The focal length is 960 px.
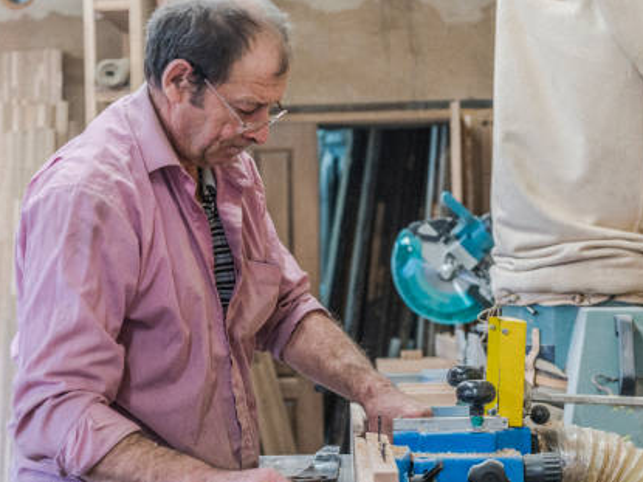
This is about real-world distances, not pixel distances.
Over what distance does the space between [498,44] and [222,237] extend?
3.54ft

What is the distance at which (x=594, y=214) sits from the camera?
7.26 ft

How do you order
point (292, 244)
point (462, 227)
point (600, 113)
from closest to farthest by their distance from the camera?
point (600, 113) < point (462, 227) < point (292, 244)

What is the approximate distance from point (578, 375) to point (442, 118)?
9.57 feet

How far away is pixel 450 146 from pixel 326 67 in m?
0.75

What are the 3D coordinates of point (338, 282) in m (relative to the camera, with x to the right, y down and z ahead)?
(0.10, 0.25, 5.84)

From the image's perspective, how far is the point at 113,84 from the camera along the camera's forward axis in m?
4.32

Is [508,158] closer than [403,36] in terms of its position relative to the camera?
Yes

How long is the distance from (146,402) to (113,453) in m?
0.18

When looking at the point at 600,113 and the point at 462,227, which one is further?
the point at 462,227

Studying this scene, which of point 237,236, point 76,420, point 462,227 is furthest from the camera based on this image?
point 462,227

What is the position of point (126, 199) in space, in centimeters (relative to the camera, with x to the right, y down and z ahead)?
(-29, -6, 141)

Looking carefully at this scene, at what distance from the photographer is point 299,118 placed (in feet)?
15.8

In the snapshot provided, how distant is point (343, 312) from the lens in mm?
5810

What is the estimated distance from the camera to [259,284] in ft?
5.69

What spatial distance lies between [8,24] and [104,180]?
393cm

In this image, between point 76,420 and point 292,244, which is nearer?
point 76,420

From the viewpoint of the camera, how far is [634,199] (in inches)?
86.1

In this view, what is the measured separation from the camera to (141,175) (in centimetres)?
147

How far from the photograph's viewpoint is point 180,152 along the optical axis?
5.33 ft

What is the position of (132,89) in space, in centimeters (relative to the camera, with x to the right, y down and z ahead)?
(-85, -68, 432)

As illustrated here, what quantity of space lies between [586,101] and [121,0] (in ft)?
8.82

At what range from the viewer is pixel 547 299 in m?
2.27
